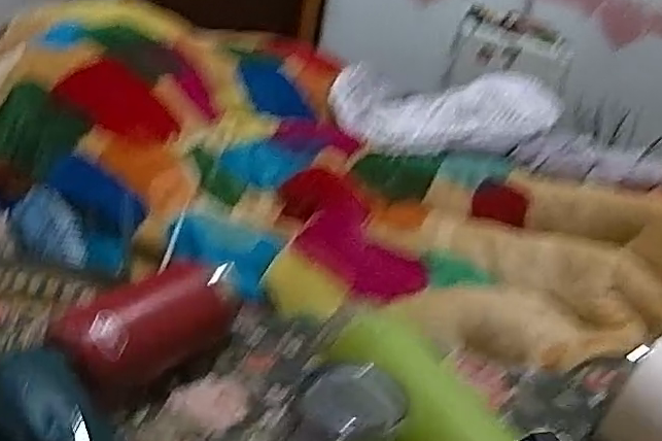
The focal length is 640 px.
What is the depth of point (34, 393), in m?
0.294
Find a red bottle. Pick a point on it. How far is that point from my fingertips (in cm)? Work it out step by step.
Where the fingertips would meet: pixel (242, 424), depth ≈ 13.1 cm
Red bottle: pixel (130, 336), depth ≈ 36.4 cm
Forward = object depth - fingertip depth = 36.4 - 13.1 = 23.3 cm
Right of the fingertips ≈ -6.6 cm
Down from the fingertips ≈ 1.0 cm
Total distance = √(forward² + right² + down²) = √(23.3² + (-6.6)² + 1.0²) = 24.2 cm
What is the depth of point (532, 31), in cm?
178.4
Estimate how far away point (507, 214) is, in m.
0.823
